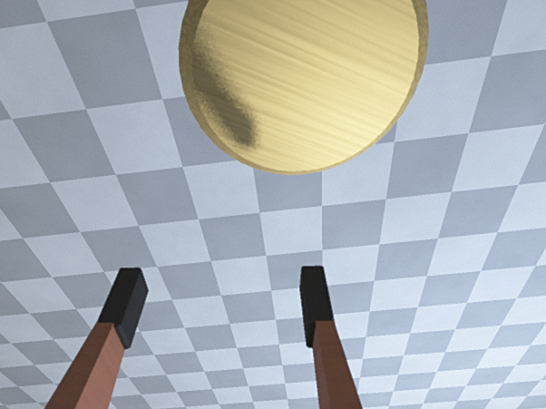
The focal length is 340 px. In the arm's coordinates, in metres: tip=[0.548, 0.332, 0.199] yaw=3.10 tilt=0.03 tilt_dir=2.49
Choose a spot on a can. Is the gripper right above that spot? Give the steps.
Can: pixel (300, 73)
Spot straight below the gripper: (236, 74)
Error right in the picture ≈ 0.021 m
Error up in the picture ≈ 0.037 m
Picture right, in the arm's axes = (cos(yaw), sin(yaw)) = (cos(3.10), sin(3.10)) = (-0.999, 0.042)
Picture up, in the arm's axes = (-sin(yaw), cos(yaw)) = (-0.042, -0.999)
Move = error right · picture right + error up · picture up = 0.021 · (-0.999, 0.042) + 0.037 · (-0.042, -0.999) = (-0.023, -0.036) m
Target = tip + move = (0.548, 0.332) + (-0.023, -0.036) = (0.525, 0.296) m
Distance to move = √((-0.023)² + (-0.036)²) = 0.043 m
Lined up (within 0.02 m)? 0.043 ≥ 0.02, so no
